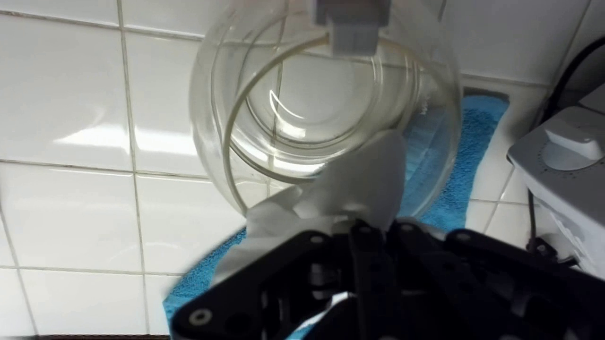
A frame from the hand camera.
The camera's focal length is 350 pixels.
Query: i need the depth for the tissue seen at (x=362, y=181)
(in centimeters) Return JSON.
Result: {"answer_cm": 15.4}
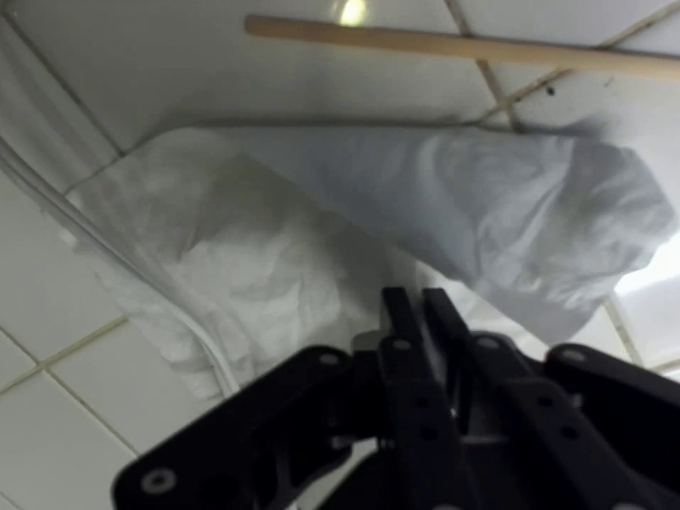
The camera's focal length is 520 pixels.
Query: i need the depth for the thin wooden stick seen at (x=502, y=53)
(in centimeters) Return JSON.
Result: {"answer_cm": 14.2}
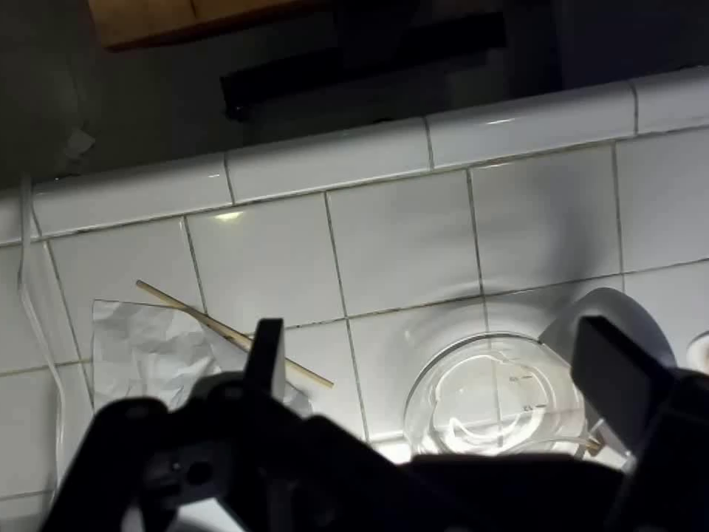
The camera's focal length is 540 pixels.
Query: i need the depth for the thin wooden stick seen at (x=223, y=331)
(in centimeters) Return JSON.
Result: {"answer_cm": 44.0}
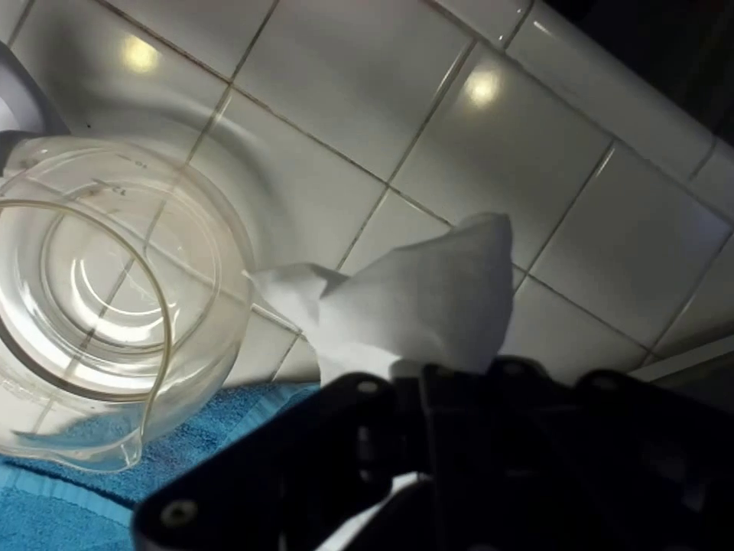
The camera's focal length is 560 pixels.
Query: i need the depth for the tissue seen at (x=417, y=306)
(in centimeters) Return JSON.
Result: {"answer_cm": 15.3}
